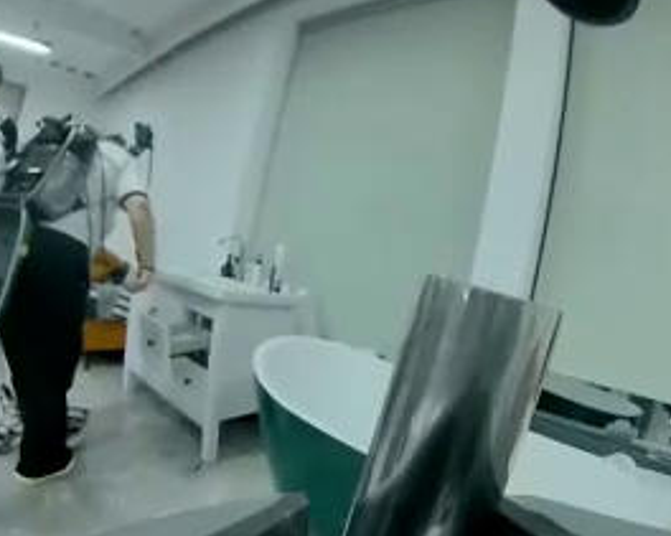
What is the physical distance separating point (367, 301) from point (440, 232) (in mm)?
506

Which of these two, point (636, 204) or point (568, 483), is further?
point (636, 204)

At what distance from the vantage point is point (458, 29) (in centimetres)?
177.4

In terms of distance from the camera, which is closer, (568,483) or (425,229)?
(568,483)

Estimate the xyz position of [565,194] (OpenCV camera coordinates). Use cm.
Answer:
(90.4, -31.4, 135.7)

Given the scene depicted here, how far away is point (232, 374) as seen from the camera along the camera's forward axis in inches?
65.36

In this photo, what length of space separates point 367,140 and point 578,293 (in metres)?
1.33

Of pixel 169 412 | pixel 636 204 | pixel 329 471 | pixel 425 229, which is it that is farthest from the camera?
pixel 169 412

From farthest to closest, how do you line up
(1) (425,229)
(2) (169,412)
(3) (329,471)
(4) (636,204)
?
(2) (169,412) > (1) (425,229) > (4) (636,204) > (3) (329,471)

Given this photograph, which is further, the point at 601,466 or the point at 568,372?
the point at 568,372

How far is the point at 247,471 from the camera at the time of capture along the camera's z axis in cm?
156.9

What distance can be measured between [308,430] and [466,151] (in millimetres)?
1395

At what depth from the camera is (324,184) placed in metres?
2.21

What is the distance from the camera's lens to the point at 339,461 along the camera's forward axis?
835 millimetres

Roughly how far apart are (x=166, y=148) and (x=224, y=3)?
1273 mm

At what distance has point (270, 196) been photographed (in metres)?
2.49

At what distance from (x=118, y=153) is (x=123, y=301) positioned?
1.44m

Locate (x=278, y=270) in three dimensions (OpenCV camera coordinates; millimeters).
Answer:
(-274, 10, 1851)

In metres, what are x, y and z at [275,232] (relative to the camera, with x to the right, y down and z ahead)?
(-0.373, -0.223, 2.412)

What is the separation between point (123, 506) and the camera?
3.833 feet

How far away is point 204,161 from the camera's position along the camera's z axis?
2.79m

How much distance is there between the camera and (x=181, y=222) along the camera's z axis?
2892mm

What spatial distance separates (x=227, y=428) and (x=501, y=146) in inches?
75.21
